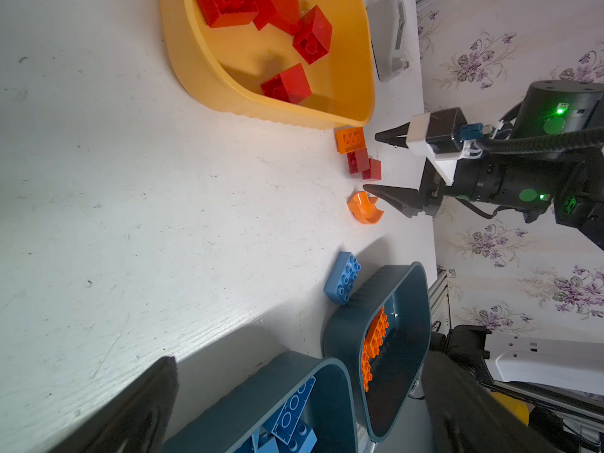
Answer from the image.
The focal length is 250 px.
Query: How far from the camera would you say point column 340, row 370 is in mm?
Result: 268
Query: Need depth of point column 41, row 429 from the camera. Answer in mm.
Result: 154
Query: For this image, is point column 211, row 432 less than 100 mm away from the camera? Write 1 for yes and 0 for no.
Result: 0
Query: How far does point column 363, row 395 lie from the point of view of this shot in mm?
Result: 296
